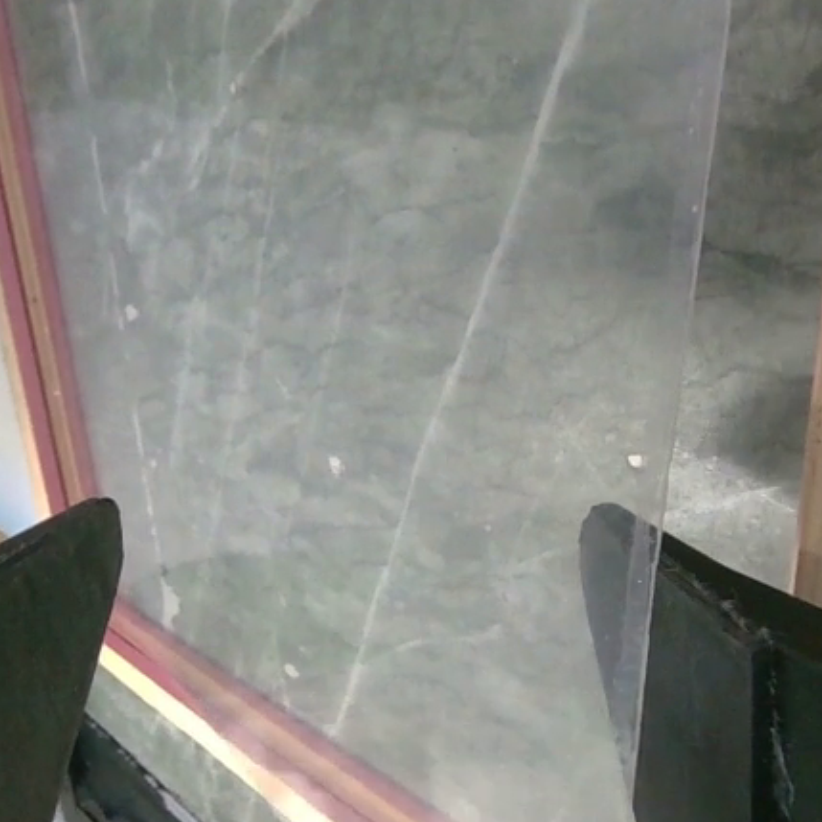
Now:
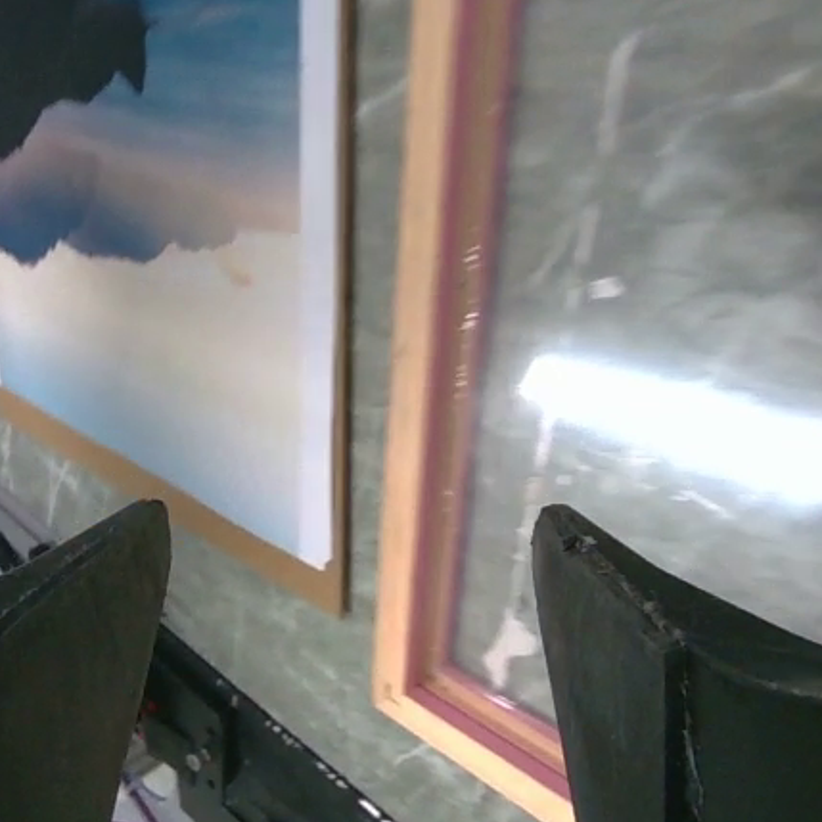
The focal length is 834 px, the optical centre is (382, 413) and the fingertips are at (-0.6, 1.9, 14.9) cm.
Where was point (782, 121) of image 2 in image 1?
[162, 178]
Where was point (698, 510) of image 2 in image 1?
[210, 468]
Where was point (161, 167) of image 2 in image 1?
out of view
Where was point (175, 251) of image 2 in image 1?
out of view
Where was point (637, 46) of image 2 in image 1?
[97, 144]
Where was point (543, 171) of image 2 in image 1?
[85, 234]
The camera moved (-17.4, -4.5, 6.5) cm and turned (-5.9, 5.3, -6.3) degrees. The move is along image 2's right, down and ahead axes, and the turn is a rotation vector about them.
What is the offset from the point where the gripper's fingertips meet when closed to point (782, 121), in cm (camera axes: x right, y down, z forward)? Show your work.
Match in image 1: (162, 178)
Lens distortion: small
With the camera's turn undone = (162, 178) rotated by (5.9, -5.3, 6.3) degrees = (101, 45)
Shift in x = 101 - 782 = -681 px
Pixels from centre = 101 - 382 = -281 px
Depth = (focal length · move right - pixels from centre · move ahead) / shift = (834 · (-17.4) - (-281) · 6.5) / (-681) = (-14511.6 - (-1826.5)) / (-681) = -12685.1 / (-681) = 18.6 cm
Right of the camera = (x - centre x) · depth / focal length = (782 - 382) · 18.6 / 834 = 8.9 cm
Down from the camera = (y - centre y) · depth / focal length = (121 - 413) · 18.6 / 834 = -6.5 cm
Offset = (right, down, depth) - fingertips = (8.9, -6.5, 18.6) - (-0.6, 1.9, 14.9) = (9.5, -8.4, 3.7) cm
Between the fingers? no
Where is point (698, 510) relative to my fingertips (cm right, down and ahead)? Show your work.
Match in image 1: (210, 468)
Lens distortion: small
With the camera's turn undone = (210, 468) rotated by (5.9, -5.3, 6.3) degrees = (128, 358)
Shift in x = 128 - 698 = -570 px
Pixels from centre = 128 - 382 = -254 px
Depth = (focal length · move right - pixels from centre · move ahead) / shift = (834 · (-17.4) - (-254) · 6.5) / (-570) = (-14511.6 - (-1651)) / (-570) = -12860.6 / (-570) = 22.6 cm
Right of the camera = (x - centre x) · depth / focal length = (698 - 382) · 22.6 / 834 = 8.6 cm
Down from the camera = (y - centre y) · depth / focal length = (510 - 413) · 22.6 / 834 = 2.6 cm
Offset = (right, down, depth) - fingertips = (8.6, 2.6, 22.6) - (-0.6, 1.9, 14.9) = (9.2, 0.7, 7.7) cm
Between the fingers? no
